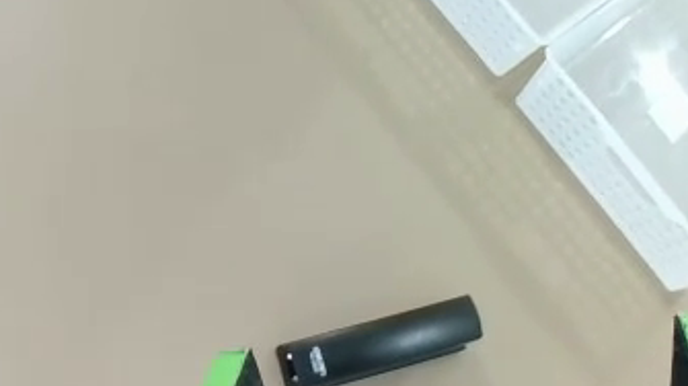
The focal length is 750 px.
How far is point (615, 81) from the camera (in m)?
0.606
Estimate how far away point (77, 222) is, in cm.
42.9
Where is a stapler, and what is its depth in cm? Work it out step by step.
Location: (376, 345)
Endpoints: (281, 373), (479, 319)
Size in the image = sqrt((479 - 281)^2 + (373 - 319)^2) = 205 px
Real size ≈ 12.1 cm
Depth = focal length * real size / size in the image = 750 * 12.1 / 205 = 44.3 cm
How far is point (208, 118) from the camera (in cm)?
48.3
